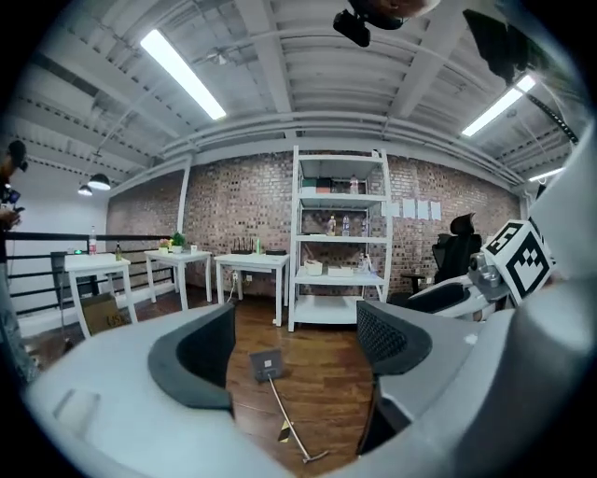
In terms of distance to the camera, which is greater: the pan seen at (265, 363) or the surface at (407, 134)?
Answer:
surface at (407, 134)
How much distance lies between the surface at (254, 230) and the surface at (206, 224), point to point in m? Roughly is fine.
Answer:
0.9
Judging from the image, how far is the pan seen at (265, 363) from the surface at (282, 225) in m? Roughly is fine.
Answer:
1.6
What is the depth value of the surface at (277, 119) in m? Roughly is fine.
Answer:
1.5
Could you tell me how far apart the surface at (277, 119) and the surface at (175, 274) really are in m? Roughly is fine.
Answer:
2.8
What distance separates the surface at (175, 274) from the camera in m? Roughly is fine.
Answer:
1.9
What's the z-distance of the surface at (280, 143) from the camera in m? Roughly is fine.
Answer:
2.0
